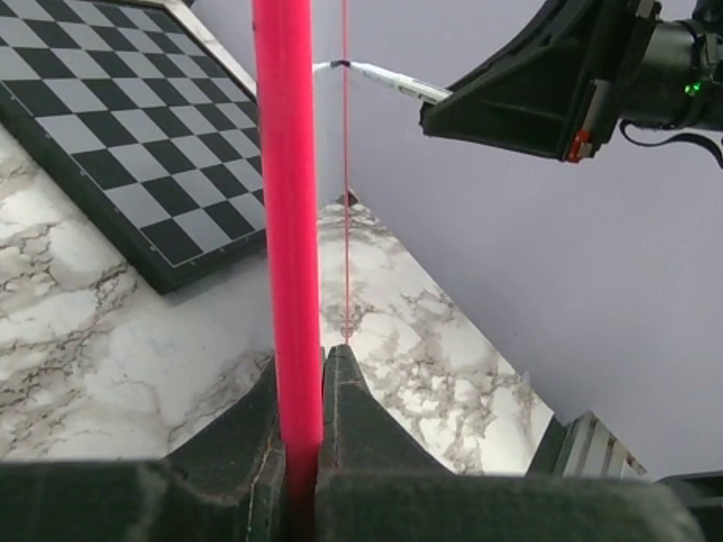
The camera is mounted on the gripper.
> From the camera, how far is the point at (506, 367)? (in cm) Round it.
~68 cm
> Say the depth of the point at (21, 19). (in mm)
~475 mm
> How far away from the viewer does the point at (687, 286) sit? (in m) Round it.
~0.65 m
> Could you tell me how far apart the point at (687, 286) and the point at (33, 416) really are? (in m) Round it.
~0.62 m
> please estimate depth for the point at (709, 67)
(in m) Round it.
~0.34 m
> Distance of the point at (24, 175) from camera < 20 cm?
No
